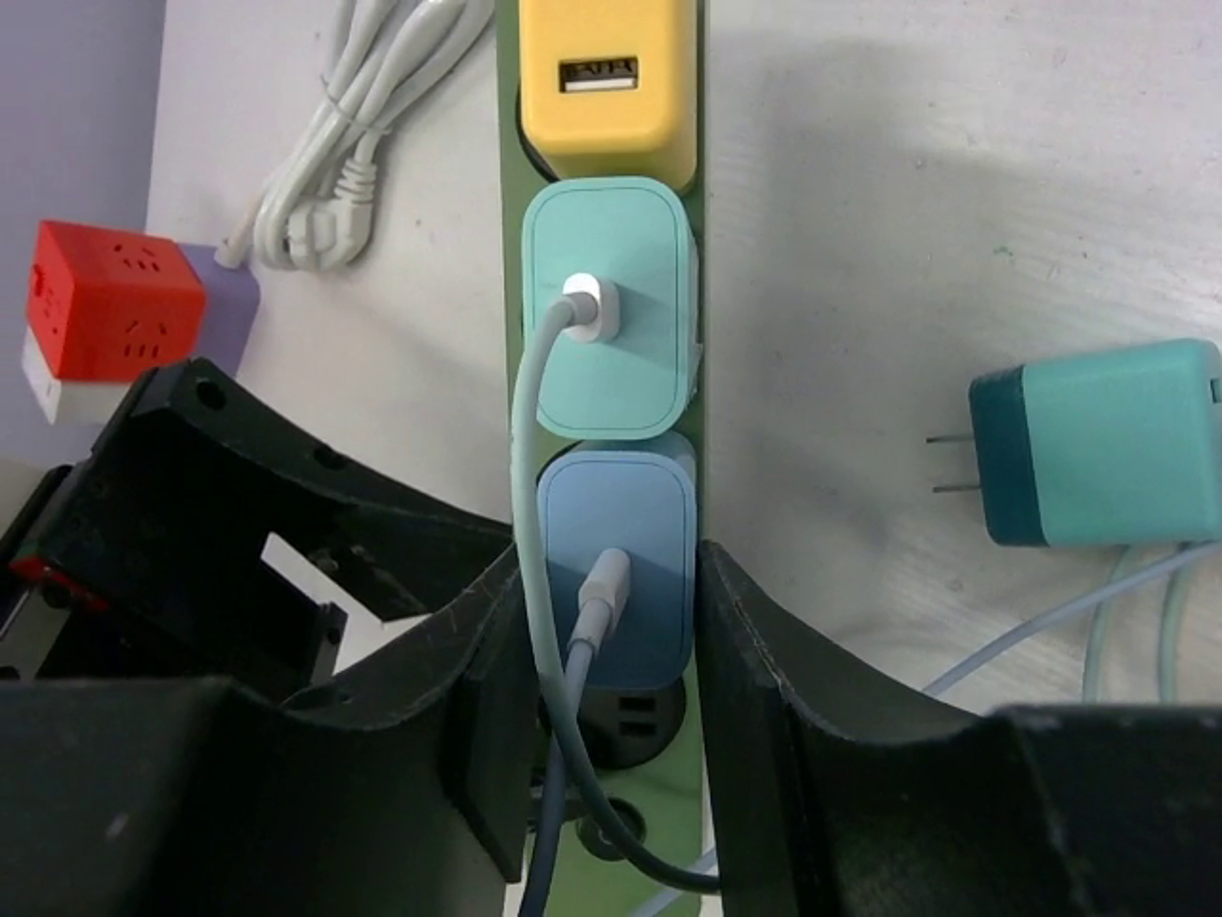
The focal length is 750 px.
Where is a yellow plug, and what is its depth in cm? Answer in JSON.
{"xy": [608, 65], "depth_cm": 10.9}
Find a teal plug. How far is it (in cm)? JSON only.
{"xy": [1100, 444], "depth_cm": 14.8}
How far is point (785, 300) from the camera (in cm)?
22.4
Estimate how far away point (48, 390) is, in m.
0.378
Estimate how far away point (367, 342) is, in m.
0.352
